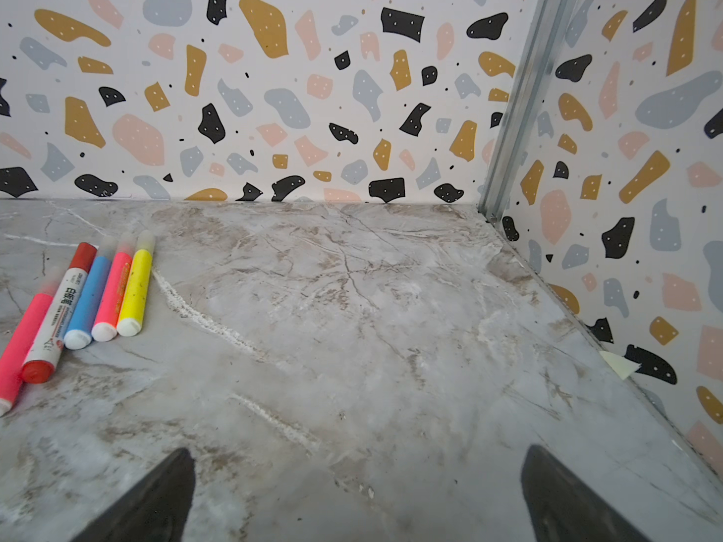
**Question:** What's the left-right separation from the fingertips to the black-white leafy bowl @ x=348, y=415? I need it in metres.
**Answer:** Not visible.

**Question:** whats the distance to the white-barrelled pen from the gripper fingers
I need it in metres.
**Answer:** 0.271 m.

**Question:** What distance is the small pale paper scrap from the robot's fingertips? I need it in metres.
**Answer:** 0.302 m.

